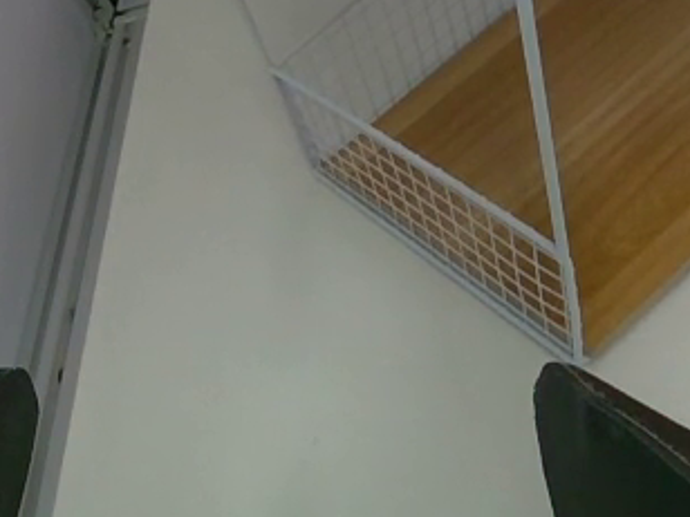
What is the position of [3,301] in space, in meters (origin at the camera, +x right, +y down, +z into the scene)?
(-0.213, 0.026, 0.529)

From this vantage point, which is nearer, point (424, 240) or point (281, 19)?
point (424, 240)

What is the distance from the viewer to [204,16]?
64.7 cm

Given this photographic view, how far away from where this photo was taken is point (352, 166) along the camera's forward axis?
18.59 inches

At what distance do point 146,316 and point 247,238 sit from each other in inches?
2.83

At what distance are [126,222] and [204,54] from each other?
0.152m

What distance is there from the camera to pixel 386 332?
1.420 feet

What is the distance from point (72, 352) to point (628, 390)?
30.2 centimetres

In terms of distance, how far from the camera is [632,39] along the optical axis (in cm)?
48.8

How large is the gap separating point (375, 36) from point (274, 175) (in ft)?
0.347

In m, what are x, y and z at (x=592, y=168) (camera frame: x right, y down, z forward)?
(0.121, -0.044, 0.442)

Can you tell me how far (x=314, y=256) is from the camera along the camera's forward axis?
0.475m

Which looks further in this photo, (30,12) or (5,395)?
(30,12)

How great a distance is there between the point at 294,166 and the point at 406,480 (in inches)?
8.36

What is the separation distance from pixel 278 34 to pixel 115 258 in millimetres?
200

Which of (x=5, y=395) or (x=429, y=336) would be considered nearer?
(x=5, y=395)

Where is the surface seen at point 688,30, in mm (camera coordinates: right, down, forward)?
(182, -121, 481)

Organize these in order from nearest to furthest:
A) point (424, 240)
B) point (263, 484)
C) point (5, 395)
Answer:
point (5, 395) → point (263, 484) → point (424, 240)

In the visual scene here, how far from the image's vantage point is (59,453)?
0.457 metres

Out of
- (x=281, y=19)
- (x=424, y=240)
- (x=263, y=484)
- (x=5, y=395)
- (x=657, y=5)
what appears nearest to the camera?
(x=5, y=395)

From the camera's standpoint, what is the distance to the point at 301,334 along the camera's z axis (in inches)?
17.59

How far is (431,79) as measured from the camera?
0.516 metres

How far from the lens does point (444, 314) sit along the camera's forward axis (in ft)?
1.409
